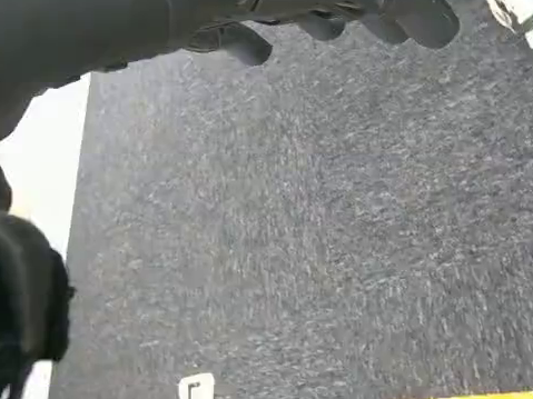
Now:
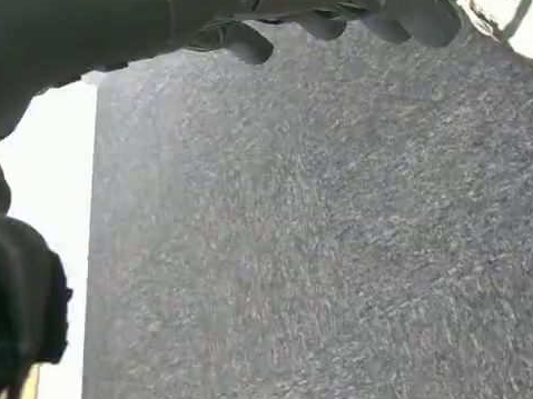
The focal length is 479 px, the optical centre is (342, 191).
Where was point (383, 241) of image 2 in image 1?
[370, 216]
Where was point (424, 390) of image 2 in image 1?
[390, 364]
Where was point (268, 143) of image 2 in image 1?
[269, 100]
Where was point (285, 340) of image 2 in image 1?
[262, 297]
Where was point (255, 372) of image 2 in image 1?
[229, 323]
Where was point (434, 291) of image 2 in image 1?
[413, 273]
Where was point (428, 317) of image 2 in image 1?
[404, 296]
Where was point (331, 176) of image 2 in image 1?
[327, 143]
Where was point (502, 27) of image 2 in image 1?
[521, 20]
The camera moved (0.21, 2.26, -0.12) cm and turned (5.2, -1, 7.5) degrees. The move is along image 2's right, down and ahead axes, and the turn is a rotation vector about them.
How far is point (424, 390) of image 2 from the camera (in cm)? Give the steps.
Same point in image 1: (390, 364)
Lens distortion: small
With the camera's turn undone = (390, 364) rotated by (-5.2, 1, -7.5) degrees = (426, 407)
Disparity in y = 407 - 390 = 17 px
Pixels from centre = 407 - 191 = 216 px
Depth = (focal length * move down - pixels from centre * move ahead) / disparity = (479 * 2.26 - 216 * (-0.12)) / 17 = (1082.54 - (-25.92)) / 17 = 1108.46 / 17 = 65.2 cm
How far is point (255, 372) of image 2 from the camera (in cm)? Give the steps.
Same point in image 1: (229, 323)
Lens distortion: small
With the camera's turn undone = (229, 323) rotated by (-5.2, 1, -7.5) degrees = (256, 384)
Disparity in y = 384 - 372 = 12 px
Pixels from centre = 384 - 191 = 193 px
Depth = (focal length * move down - pixels from centre * move ahead) / disparity = (479 * 2.26 - 193 * (-0.12)) / 12 = (1082.54 - (-23.16)) / 12 = 1105.7 / 12 = 92.1 cm
